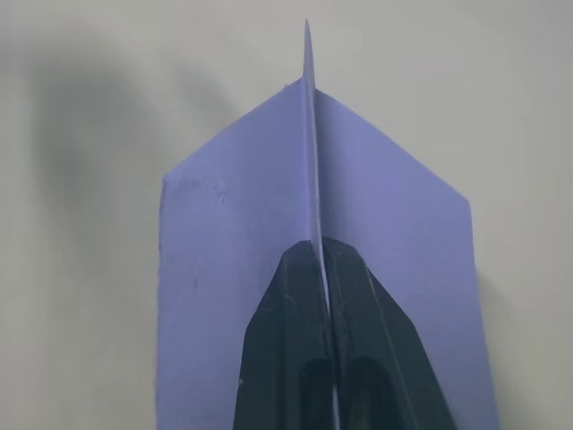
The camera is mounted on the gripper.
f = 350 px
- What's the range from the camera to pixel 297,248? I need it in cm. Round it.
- ~8 centimetres
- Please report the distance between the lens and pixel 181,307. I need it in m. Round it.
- ~0.11 metres
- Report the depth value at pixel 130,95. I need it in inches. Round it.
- ~8 inches
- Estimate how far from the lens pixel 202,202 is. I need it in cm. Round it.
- ~12 centimetres
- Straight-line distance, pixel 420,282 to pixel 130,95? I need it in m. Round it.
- ~0.19 metres
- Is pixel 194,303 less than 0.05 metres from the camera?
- no
